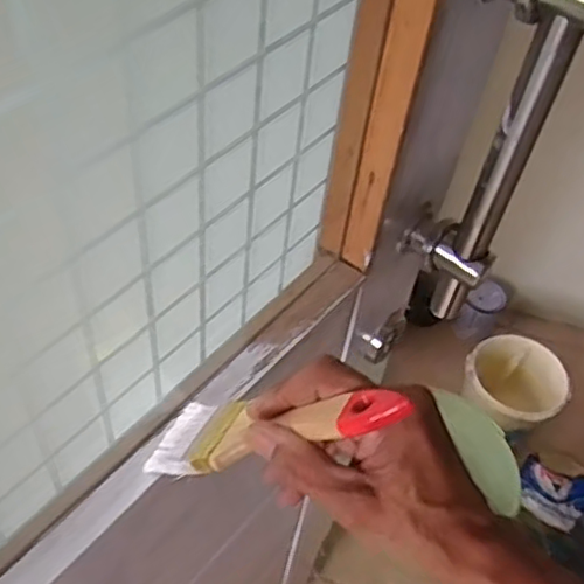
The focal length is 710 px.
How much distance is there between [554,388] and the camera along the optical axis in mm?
1574

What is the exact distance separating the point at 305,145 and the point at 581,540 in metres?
1.276

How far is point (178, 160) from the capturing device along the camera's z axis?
29.7 centimetres

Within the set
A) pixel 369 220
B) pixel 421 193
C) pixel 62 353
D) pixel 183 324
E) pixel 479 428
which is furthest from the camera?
pixel 479 428

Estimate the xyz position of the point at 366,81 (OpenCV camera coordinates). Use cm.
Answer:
(4.2, -11.9, 41.4)

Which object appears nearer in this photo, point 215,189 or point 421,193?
point 215,189

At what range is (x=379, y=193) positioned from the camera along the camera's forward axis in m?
0.461

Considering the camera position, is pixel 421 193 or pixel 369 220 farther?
pixel 421 193

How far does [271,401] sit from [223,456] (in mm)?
39

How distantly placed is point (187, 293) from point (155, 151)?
0.327 ft

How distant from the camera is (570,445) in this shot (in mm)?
1693

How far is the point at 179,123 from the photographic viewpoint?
0.287m

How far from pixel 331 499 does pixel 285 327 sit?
0.177 m

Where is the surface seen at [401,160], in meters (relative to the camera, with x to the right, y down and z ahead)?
(0.066, -0.080, 0.444)

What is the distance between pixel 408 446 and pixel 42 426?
6.56 inches

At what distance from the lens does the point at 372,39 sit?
0.396 meters

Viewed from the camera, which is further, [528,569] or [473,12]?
[473,12]

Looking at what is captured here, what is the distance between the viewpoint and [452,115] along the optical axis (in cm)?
49.3

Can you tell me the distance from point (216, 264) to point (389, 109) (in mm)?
138

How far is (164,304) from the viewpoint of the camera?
0.347m

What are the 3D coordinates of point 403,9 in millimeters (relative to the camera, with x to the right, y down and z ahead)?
(56, -144, 375)

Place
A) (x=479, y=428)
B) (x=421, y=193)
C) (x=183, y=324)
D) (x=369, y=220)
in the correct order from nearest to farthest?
1. (x=183, y=324)
2. (x=369, y=220)
3. (x=421, y=193)
4. (x=479, y=428)

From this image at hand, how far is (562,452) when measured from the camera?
167.2 cm
